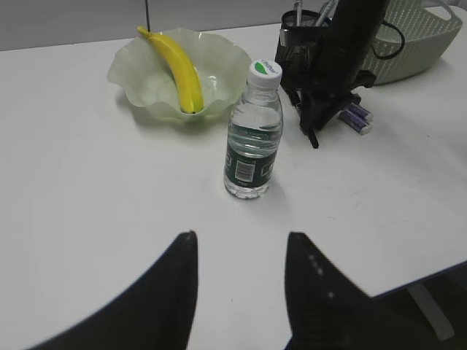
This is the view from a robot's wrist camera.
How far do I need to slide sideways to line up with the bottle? Lining my fingers up with the bottle takes a sideways move of 0.02 m right.
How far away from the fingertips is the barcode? The separation between the fingertips and the barcode measures 0.28 m.
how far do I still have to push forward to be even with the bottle Projected onto the approach axis, the distance from the fingertips to the bottle comes to 0.25 m.
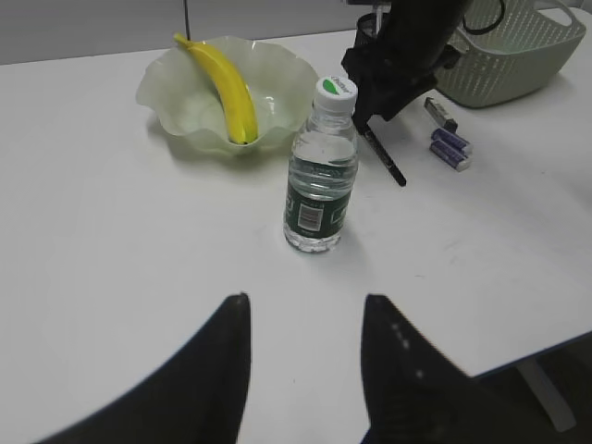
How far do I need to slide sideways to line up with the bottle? Lining my fingers up with the bottle takes a sideways move of 0.02 m right.
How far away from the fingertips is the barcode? The separation between the fingertips and the barcode measures 0.28 m.
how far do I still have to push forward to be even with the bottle Projected onto the approach axis, the distance from the fingertips to the bottle comes to 0.25 m.
